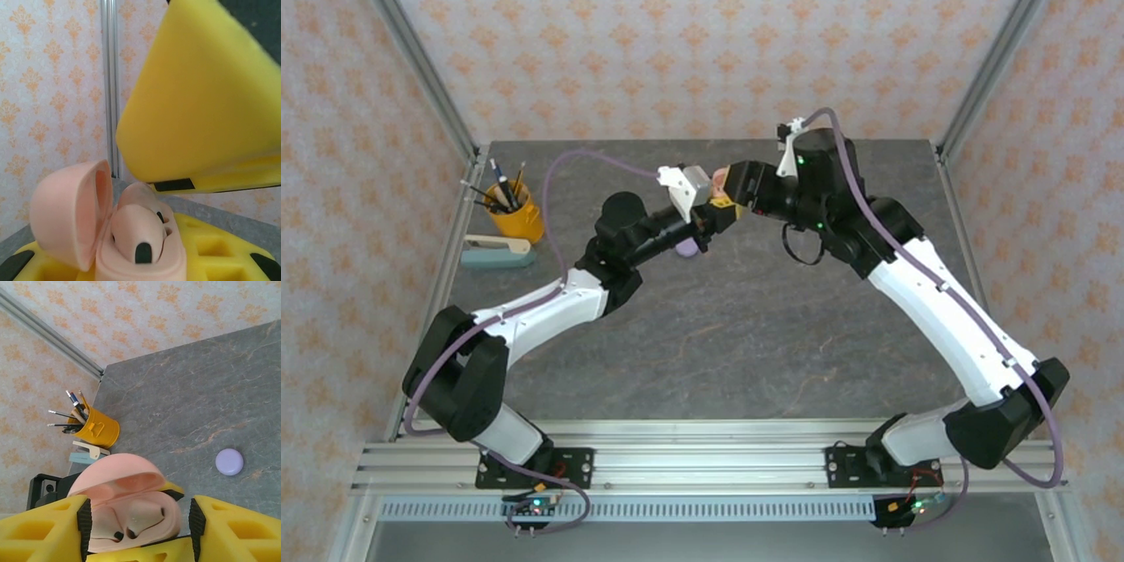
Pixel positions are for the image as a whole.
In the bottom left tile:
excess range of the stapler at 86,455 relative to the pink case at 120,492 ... 53.8 centimetres
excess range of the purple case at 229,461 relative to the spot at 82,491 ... 30.6 centimetres
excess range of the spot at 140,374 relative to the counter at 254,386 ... 24.7 centimetres
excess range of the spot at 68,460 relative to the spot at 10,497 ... 14.7 centimetres
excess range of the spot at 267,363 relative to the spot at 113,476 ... 36.3 centimetres
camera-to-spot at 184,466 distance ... 48.7 centimetres
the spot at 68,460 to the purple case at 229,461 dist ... 58.1 centimetres
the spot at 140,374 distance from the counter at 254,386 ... 34.8 centimetres
